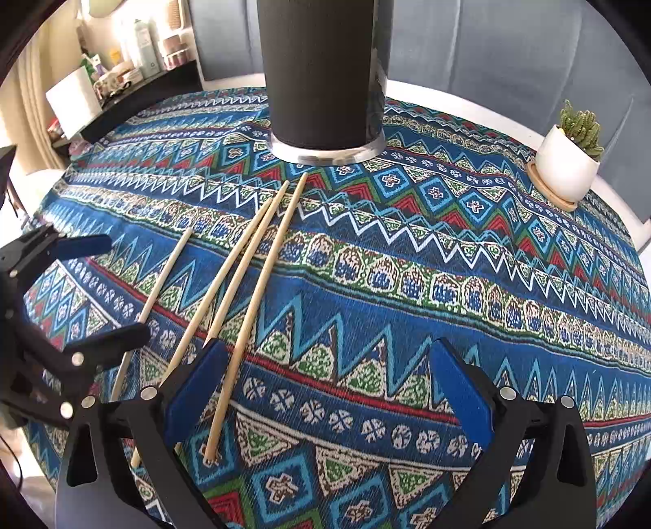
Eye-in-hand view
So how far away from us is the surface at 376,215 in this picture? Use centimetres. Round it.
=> 16 centimetres
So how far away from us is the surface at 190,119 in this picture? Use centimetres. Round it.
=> 29 centimetres
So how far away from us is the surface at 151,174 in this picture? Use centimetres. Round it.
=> 21 centimetres
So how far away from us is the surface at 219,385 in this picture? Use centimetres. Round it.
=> 11 centimetres
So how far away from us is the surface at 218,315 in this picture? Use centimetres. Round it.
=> 12 centimetres
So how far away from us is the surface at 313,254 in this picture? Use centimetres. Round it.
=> 15 centimetres
